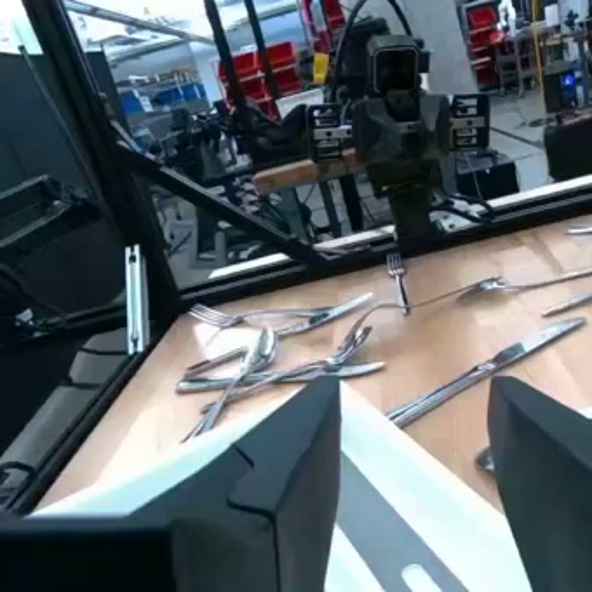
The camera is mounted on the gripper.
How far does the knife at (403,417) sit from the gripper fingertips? About 0.300 m
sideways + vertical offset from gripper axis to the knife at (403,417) 0.018 m to the right and 0.155 m down
